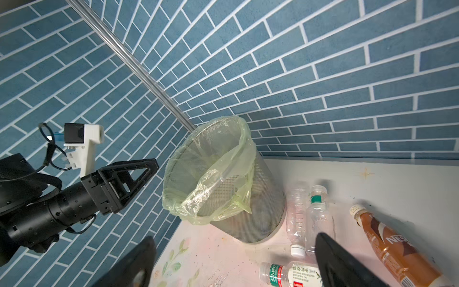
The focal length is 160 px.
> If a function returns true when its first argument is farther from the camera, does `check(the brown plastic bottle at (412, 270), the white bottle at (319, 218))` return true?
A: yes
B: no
B
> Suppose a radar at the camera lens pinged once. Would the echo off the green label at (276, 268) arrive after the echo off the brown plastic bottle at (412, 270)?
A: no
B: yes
B
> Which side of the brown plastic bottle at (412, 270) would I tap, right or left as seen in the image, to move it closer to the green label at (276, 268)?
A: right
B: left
A
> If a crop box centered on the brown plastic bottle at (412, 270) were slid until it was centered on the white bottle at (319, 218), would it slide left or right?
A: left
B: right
A
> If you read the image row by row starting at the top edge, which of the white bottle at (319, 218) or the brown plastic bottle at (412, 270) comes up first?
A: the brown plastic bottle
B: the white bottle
B
